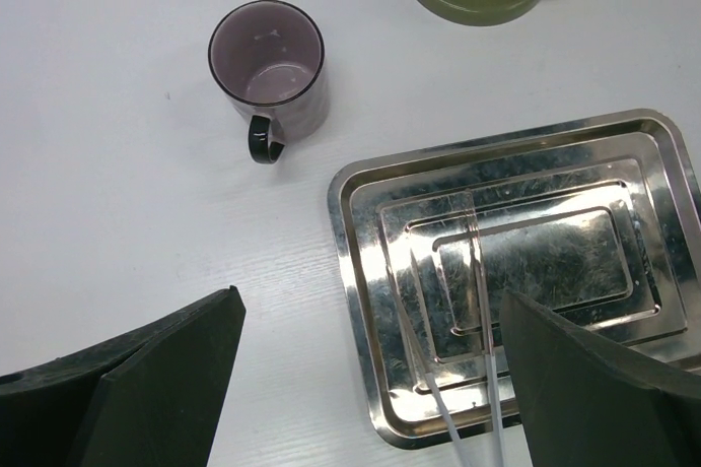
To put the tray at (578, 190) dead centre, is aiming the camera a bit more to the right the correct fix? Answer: yes
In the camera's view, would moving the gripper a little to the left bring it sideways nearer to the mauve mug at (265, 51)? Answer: yes
